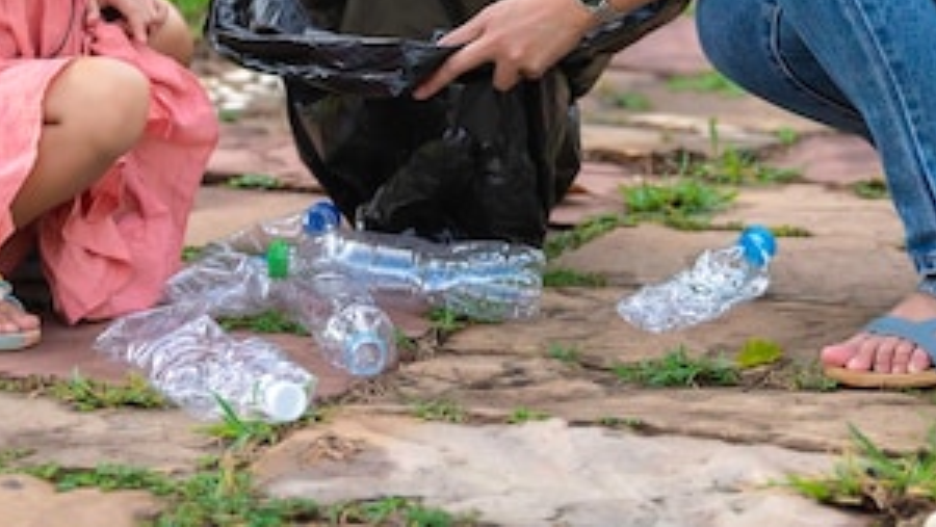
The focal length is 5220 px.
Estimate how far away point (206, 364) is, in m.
6.238
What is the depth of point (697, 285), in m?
6.836
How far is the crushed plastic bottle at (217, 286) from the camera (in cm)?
691.0
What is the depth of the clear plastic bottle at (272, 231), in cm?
734.4
